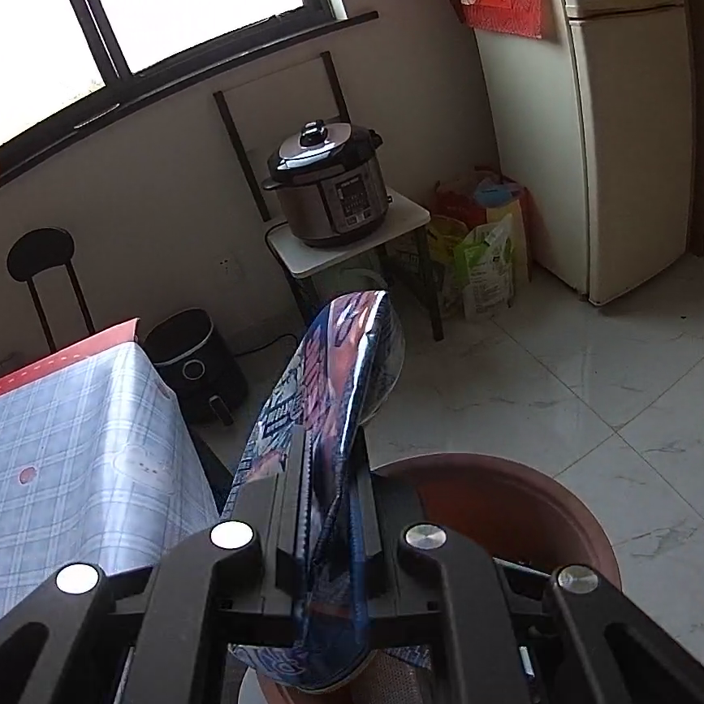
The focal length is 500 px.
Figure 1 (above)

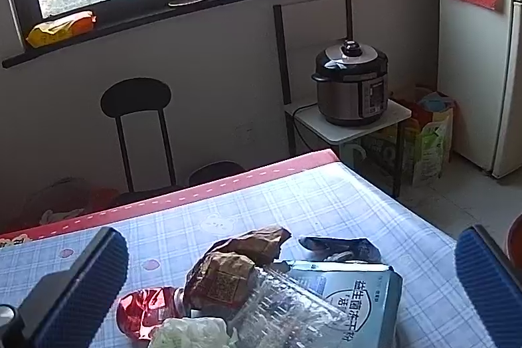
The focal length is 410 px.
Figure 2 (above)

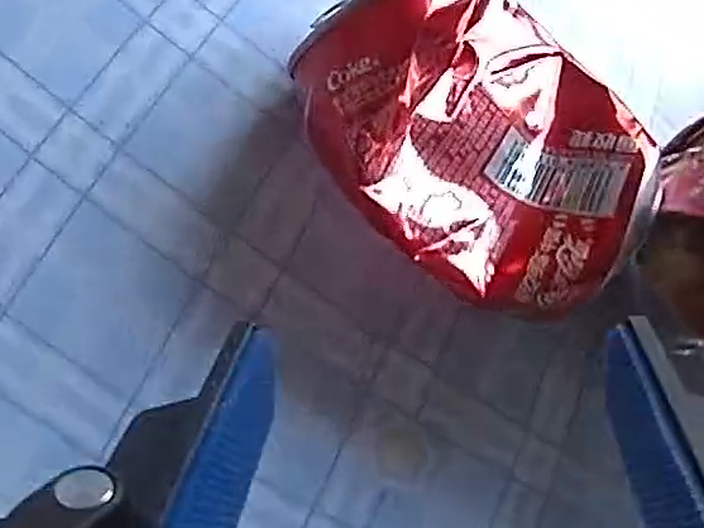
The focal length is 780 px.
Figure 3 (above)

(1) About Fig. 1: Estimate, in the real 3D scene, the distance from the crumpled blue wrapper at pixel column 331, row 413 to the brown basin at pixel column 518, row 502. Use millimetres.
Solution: They're about 304 mm apart.
